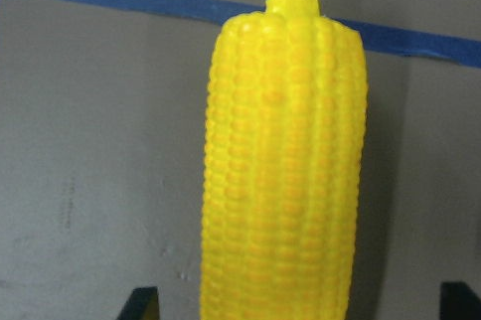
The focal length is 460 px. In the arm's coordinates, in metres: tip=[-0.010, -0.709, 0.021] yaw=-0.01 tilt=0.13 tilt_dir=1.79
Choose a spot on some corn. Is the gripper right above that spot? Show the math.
Corn: pixel (285, 122)
Going straight down, the gripper lands at: (296, 295)
Error right in the picture ≈ -0.003 m
Error up in the picture ≈ 0.059 m
Picture right, in the arm's axes = (cos(yaw), sin(yaw)) = (cos(-0.01), sin(-0.01)) = (1.000, -0.010)
Picture up, in the arm's axes = (-sin(yaw), cos(yaw)) = (0.010, 1.000)
Move = error right × picture right + error up × picture up = -0.003 × (1.000, -0.010) + 0.059 × (0.010, 1.000) = (-0.002, 0.059) m
New position = tip + move = (-0.010, -0.709) + (-0.002, 0.059) = (-0.012, -0.650) m
Length of the move = √((-0.002)² + 0.059²) = 0.059 m
Lined up (within 0.02 m)? 0.059 ≥ 0.02, so no
